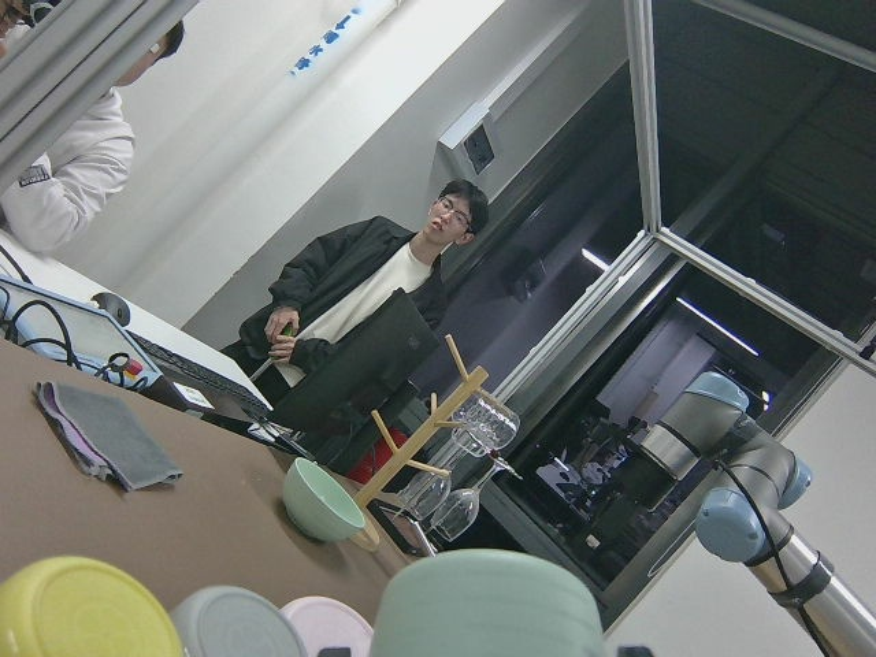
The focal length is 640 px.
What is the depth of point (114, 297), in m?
1.345
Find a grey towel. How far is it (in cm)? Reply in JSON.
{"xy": [107, 441], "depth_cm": 61.5}
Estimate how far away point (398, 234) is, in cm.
212.2
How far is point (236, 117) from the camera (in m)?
2.619
